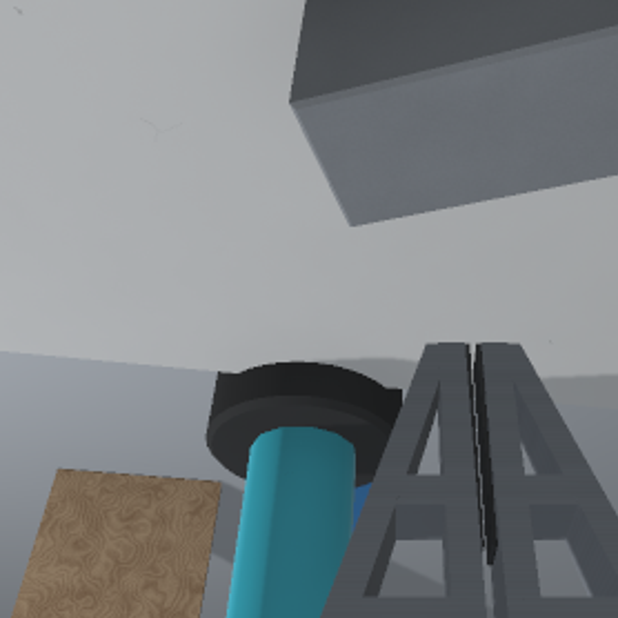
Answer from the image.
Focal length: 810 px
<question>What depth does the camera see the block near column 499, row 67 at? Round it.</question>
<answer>about 0.17 meters</answer>
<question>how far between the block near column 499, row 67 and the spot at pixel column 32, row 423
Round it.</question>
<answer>about 2.24 meters</answer>
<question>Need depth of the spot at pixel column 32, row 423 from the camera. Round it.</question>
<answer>about 2.25 meters</answer>
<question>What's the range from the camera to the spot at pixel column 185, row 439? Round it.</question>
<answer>about 2.26 meters</answer>
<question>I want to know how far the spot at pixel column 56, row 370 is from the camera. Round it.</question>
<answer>about 2.03 meters</answer>
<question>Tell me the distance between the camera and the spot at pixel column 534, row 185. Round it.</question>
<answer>about 0.19 meters</answer>
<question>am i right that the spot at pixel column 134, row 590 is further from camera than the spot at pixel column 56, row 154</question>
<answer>yes</answer>
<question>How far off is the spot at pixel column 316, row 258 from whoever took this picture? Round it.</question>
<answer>about 0.30 meters</answer>
